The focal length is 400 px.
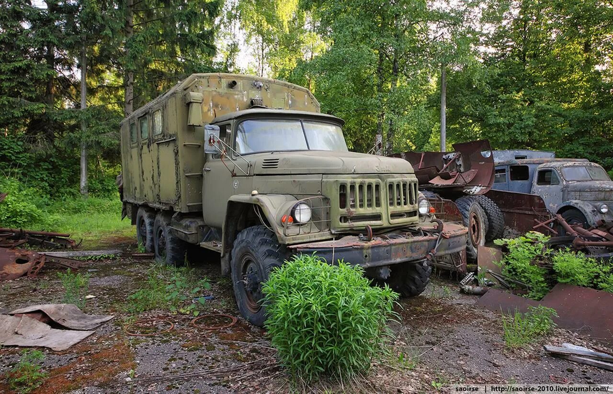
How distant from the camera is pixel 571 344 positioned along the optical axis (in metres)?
4.01

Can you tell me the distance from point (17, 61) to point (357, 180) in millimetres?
16590

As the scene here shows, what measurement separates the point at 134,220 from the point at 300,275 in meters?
7.80

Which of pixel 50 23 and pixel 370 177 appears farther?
pixel 50 23

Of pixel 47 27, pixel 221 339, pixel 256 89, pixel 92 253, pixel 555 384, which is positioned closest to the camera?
pixel 555 384

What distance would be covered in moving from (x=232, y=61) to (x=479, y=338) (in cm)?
2041

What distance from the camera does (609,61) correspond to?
17.0m

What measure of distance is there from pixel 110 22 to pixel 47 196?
723 centimetres

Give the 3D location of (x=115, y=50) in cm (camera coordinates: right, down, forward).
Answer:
(-797, -610, 1655)

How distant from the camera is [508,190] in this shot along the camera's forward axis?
36.3ft

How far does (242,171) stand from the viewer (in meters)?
5.11

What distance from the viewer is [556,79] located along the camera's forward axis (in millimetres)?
17859

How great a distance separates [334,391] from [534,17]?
20888 millimetres

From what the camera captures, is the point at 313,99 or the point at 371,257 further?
the point at 313,99

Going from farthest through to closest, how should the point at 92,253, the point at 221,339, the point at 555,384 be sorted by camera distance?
the point at 92,253, the point at 221,339, the point at 555,384

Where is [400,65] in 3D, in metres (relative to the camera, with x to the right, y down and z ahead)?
(3.66, -5.12, 15.46)

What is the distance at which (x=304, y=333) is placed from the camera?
116 inches

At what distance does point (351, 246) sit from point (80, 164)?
17.0 meters

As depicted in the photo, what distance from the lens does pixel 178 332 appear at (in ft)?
14.1

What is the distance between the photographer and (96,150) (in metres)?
16.1

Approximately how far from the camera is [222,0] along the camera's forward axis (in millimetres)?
19359

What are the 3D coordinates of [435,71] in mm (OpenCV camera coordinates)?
(4949, -4848, 15297)

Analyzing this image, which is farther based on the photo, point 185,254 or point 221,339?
point 185,254
